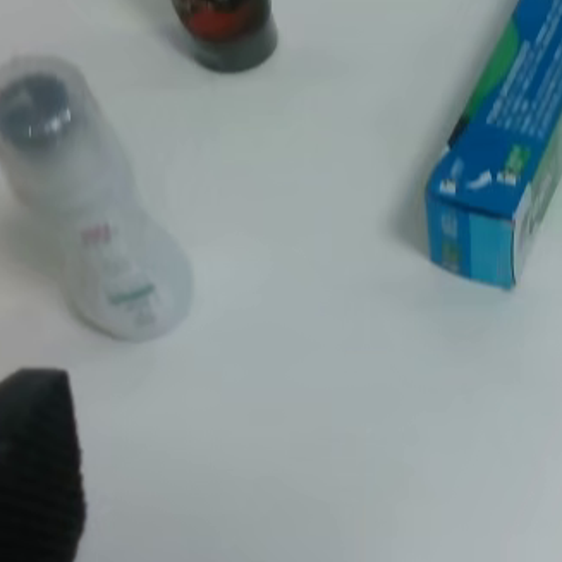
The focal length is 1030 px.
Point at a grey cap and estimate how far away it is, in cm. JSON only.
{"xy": [36, 109], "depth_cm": 34.4}
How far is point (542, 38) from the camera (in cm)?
49.5
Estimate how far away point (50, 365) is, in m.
0.464
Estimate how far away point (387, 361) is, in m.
0.457
